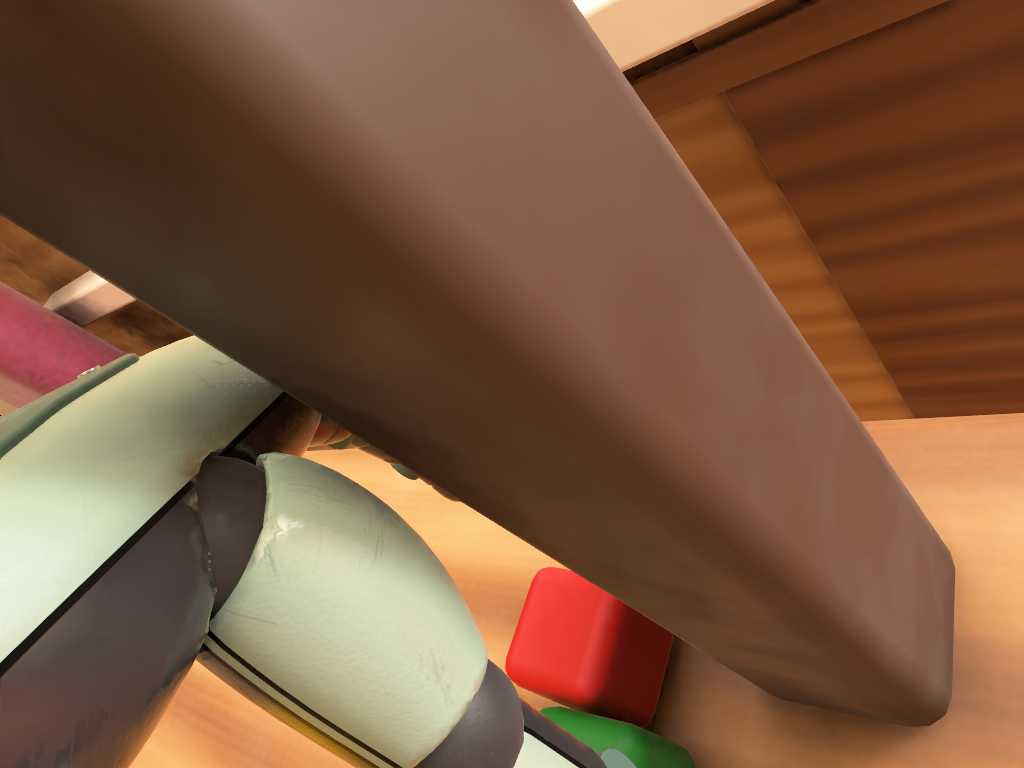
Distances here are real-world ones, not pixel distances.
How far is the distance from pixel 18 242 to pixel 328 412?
104.0 centimetres

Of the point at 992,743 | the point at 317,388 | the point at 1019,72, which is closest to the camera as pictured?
the point at 317,388

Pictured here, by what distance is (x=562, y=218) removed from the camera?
69 millimetres

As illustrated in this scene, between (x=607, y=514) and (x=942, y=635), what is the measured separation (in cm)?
11.0

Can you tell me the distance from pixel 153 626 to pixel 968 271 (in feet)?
1.952

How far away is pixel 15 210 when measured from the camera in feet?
0.217

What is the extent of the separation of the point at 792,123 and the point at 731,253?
41.7 cm

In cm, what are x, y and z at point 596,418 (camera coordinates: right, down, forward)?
(0.9, 0.4, 7.4)

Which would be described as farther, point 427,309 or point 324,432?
point 324,432

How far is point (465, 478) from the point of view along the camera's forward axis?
0.096 m

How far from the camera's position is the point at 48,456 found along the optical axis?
0.064 m

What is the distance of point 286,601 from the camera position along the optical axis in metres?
0.072

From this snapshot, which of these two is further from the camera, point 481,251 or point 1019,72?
point 1019,72

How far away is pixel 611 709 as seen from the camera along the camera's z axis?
0.180 m

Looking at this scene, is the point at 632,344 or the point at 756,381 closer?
the point at 632,344

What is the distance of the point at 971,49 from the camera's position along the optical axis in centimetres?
38.3

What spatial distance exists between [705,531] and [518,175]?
52 millimetres

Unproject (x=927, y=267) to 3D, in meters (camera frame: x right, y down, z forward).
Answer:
(0.309, -0.087, 0.528)

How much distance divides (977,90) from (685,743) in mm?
401

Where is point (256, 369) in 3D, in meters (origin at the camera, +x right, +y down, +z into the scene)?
(-0.030, -0.002, 0.084)

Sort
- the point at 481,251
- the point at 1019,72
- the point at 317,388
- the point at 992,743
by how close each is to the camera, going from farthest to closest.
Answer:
the point at 1019,72, the point at 992,743, the point at 317,388, the point at 481,251

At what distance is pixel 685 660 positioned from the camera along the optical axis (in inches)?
7.81

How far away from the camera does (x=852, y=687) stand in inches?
5.50
